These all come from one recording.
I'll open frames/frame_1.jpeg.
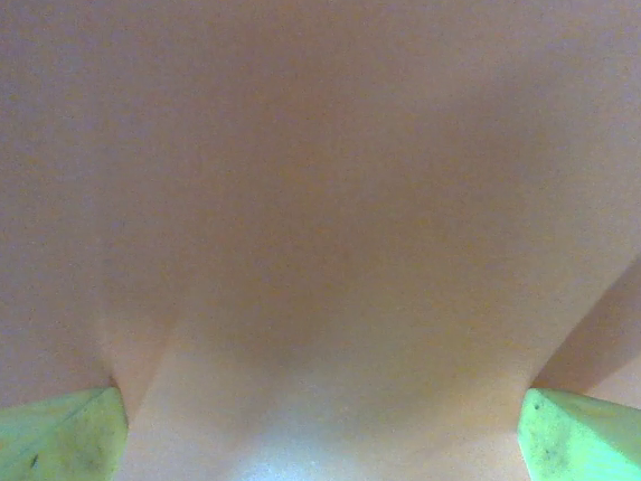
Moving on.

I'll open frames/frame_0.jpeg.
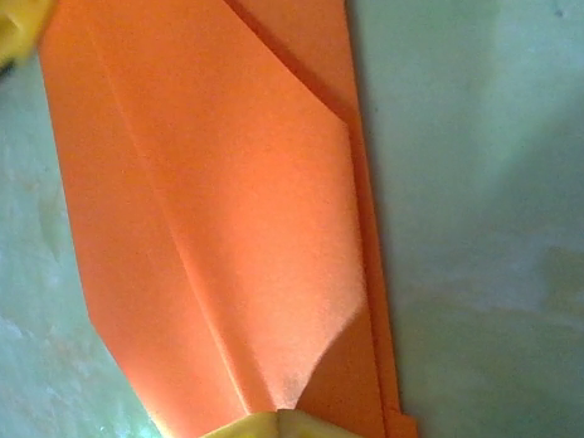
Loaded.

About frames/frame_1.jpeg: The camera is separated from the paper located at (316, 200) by 74 millimeters.
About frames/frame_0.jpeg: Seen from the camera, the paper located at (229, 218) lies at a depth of 89 millimeters.
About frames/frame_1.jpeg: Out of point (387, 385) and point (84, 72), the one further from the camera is point (387, 385).
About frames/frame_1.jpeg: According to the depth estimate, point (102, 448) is 86 millimeters from the camera.
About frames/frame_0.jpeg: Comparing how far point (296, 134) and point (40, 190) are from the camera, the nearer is point (296, 134).
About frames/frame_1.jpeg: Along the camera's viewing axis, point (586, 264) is 79 millimeters out.
